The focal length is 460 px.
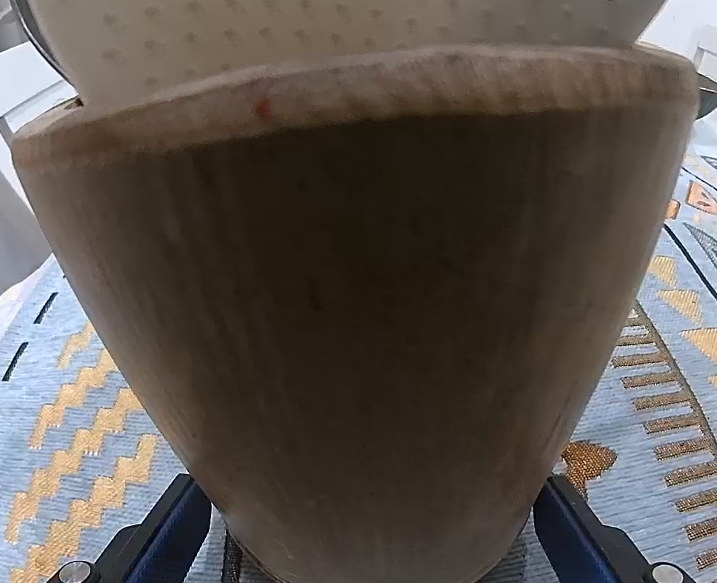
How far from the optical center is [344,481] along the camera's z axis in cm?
5.8

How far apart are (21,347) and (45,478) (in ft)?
0.287

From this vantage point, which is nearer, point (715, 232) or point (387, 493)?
point (387, 493)

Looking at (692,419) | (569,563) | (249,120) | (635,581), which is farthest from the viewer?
(692,419)

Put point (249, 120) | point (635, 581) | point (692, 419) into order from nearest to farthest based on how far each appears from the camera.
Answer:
point (249, 120) < point (635, 581) < point (692, 419)

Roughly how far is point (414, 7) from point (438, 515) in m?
0.069

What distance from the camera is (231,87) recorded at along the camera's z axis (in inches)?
1.29

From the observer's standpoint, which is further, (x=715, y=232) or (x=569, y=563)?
(x=715, y=232)

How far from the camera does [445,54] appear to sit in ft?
0.106

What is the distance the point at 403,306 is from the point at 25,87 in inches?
19.57

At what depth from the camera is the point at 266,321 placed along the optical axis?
0.143 ft

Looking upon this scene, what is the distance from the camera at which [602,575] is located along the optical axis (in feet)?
0.215

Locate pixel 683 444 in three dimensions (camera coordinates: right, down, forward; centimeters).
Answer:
(11.6, 5.0, 12.5)

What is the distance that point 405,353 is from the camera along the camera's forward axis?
45 millimetres

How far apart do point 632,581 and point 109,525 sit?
0.146 meters

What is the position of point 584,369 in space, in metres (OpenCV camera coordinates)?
(0.030, 0.010, 0.055)

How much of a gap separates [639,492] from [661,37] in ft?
3.375

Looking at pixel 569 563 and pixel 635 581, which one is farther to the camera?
pixel 569 563

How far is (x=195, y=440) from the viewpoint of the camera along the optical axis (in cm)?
6.5

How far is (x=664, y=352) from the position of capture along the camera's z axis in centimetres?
15.9

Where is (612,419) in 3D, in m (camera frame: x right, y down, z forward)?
(0.090, 0.042, 0.138)

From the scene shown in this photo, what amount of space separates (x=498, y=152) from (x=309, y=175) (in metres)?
0.015

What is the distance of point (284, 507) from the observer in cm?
6.6
